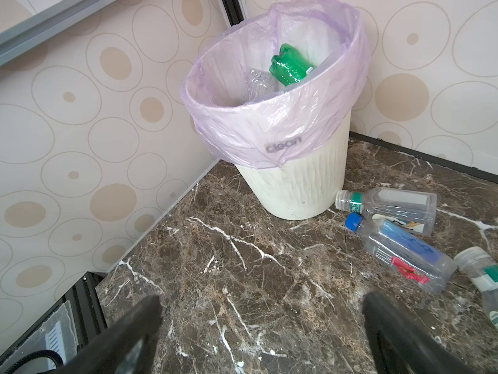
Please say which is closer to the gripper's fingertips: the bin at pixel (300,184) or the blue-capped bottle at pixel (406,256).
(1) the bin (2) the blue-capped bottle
(1)
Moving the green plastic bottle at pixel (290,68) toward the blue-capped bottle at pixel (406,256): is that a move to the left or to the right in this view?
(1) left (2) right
(2)
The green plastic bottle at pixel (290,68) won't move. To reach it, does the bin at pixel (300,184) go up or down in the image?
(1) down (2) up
(2)
